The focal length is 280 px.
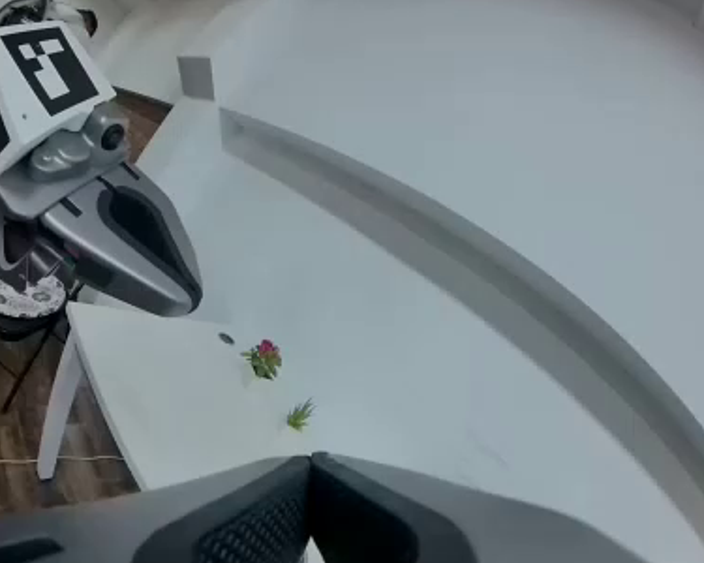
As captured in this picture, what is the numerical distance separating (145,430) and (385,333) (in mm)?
658

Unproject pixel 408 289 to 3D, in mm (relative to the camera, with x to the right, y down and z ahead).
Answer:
(167, 24, 845)

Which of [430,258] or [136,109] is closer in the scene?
[430,258]

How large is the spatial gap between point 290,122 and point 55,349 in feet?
4.783

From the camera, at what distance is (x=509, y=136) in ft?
2.334

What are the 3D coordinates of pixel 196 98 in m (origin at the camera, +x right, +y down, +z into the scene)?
(-0.724, -0.929, 1.164)

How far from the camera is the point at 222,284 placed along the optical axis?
1058 mm

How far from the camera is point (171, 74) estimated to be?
1.540m

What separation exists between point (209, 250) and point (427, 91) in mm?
1007

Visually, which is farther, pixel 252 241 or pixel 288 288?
pixel 252 241

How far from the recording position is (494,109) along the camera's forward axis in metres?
0.741

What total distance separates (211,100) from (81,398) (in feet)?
4.819

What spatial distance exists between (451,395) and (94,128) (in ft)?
2.798

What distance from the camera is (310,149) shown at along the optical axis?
98.5 cm

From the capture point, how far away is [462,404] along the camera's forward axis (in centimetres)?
72.3

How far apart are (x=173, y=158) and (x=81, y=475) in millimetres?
1365

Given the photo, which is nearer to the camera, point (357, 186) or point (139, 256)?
point (139, 256)

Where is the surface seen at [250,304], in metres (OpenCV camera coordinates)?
(-0.371, 0.082, 0.994)

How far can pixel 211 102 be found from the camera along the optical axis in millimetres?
1109

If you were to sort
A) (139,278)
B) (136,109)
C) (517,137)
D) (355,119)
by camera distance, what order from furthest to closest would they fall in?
(136,109), (355,119), (517,137), (139,278)

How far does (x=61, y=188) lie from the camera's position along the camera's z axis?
10.1 centimetres

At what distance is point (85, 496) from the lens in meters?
0.545

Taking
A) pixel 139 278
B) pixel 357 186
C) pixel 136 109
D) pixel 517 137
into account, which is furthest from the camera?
pixel 136 109
